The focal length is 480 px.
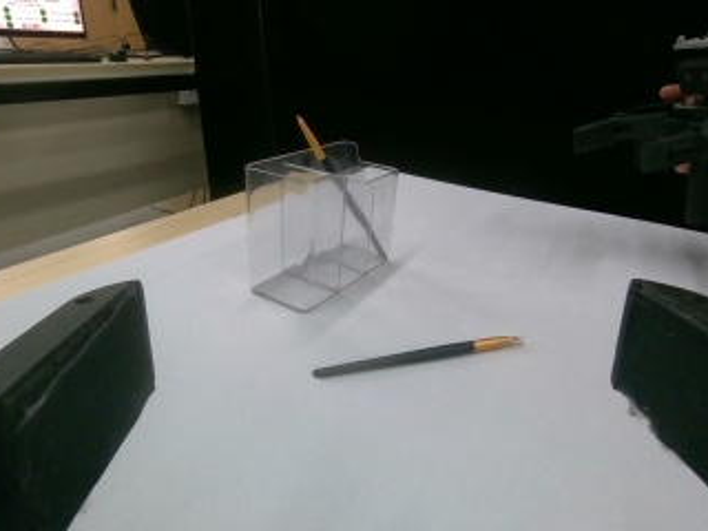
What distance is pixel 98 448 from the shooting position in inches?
2.78

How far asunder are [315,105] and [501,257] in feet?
3.440

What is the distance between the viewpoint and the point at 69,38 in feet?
5.085

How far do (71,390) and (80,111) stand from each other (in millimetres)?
1632

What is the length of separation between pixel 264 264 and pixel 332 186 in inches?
3.10

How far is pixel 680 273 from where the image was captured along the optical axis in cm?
45.7

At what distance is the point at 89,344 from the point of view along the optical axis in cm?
6.6

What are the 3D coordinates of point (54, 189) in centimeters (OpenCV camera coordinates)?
(-90.5, -23.0, 140.4)

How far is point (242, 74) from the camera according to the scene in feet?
4.542

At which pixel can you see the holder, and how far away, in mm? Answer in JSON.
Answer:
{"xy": [319, 224], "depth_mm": 335}

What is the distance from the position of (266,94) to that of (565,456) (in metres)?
1.421

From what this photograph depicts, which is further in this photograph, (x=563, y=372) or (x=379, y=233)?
(x=379, y=233)

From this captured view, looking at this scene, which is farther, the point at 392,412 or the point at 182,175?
the point at 182,175

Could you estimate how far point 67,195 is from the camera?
4.736 feet

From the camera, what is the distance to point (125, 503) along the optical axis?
0.204 m

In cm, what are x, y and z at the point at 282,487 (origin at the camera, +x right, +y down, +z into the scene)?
(-3.3, 10.2, 21.8)

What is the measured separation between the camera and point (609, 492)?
0.230m

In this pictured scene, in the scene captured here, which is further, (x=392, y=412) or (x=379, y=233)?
(x=379, y=233)
